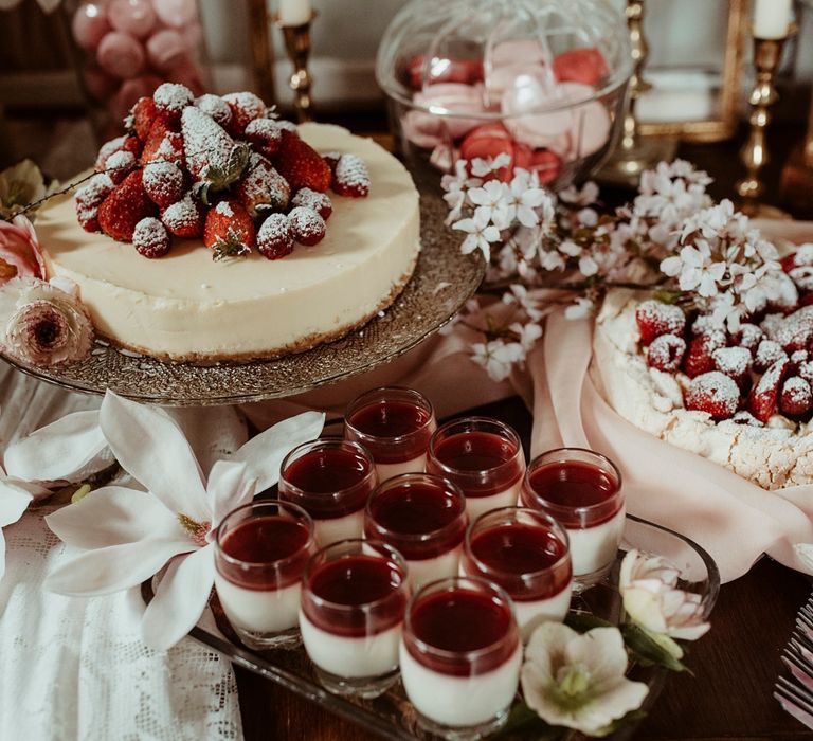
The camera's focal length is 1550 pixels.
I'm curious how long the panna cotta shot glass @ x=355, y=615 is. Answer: Around 75 millimeters, longest side.
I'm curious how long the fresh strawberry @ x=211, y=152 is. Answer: Around 51 millimeters, longest side.
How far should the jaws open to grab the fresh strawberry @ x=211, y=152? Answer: That'd be about 35 millimeters.
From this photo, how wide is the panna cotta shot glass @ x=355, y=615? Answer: I'd estimate 49 millimeters.
